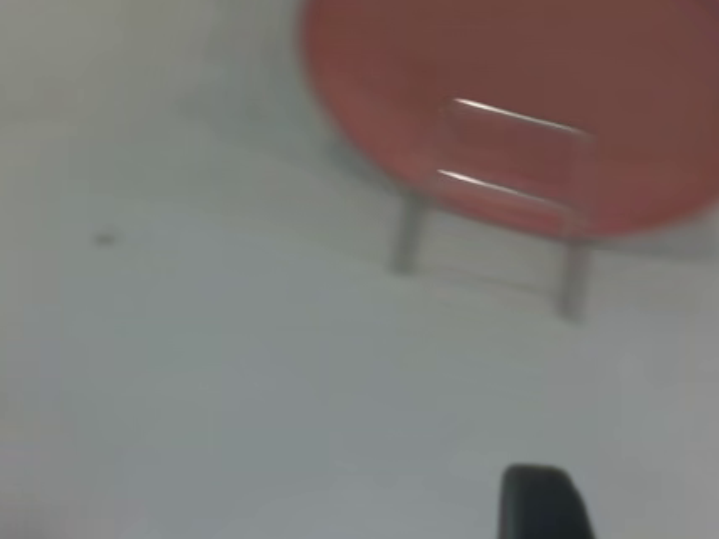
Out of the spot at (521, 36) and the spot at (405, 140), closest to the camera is the spot at (521, 36).
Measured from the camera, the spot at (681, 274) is 513 millimetres away.
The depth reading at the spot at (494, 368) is 493 millimetres.
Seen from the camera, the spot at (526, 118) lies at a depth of 470 millimetres.
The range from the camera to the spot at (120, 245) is 524 millimetres.
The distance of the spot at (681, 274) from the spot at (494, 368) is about 106 millimetres.
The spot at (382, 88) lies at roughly 479 millimetres from the camera.
